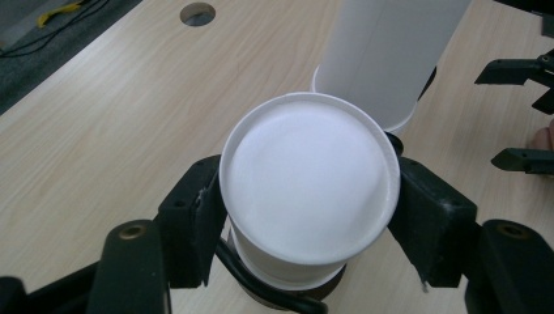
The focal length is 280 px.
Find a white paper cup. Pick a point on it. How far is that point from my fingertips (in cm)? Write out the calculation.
Where the fingertips would meet: pixel (301, 176), depth ≈ 11.4 cm
White paper cup: pixel (310, 173), depth ≈ 8.3 cm
Forward = object depth - fingertip depth = 8.3 - 11.4 = -3.1 cm
Right of the fingertips ≈ 0.0 cm
Down from the fingertips ≈ -0.3 cm
Straight-line distance = √(forward² + right² + down²) = √((-3.1)² + 0.0² + (-0.3)²) = 3.1 cm
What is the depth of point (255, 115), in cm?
8.8
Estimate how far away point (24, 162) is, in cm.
29.4
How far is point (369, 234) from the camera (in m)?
0.076
